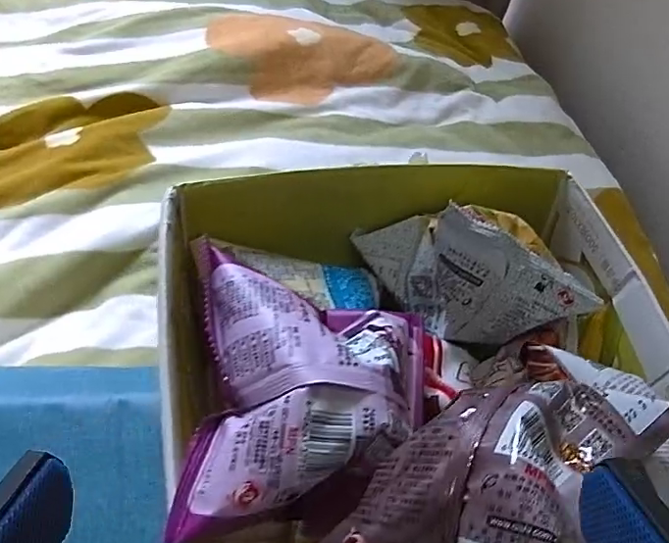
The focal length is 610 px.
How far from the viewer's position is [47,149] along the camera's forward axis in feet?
2.338

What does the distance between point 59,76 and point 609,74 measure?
98.6 centimetres

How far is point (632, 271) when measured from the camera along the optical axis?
1.003 feet

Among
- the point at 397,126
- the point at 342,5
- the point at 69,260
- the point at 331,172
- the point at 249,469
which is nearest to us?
the point at 249,469

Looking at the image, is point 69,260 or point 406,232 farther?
point 69,260

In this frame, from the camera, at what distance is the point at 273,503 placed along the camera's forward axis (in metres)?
0.194

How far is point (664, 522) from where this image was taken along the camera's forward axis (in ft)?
0.278

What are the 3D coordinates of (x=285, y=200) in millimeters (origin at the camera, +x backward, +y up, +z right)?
(-327, 39, -26)

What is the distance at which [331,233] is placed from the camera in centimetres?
34.5

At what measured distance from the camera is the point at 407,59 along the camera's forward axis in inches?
37.24

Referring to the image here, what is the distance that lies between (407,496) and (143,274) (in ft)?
1.665

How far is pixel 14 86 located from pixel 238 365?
764mm

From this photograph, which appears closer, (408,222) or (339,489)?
(339,489)

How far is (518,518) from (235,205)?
218 millimetres

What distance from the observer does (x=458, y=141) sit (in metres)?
0.871

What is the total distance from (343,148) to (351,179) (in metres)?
0.494

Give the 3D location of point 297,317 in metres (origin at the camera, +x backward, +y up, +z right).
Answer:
(-0.241, -0.018, -0.015)

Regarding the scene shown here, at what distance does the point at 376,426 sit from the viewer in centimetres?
20.7

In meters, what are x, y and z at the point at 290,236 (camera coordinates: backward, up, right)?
(-0.338, 0.020, -0.024)

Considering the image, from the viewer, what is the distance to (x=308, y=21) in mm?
940

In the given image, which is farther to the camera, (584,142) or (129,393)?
(584,142)

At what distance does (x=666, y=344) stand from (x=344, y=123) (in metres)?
0.646

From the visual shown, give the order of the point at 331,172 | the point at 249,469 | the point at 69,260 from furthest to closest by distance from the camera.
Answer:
the point at 69,260, the point at 331,172, the point at 249,469
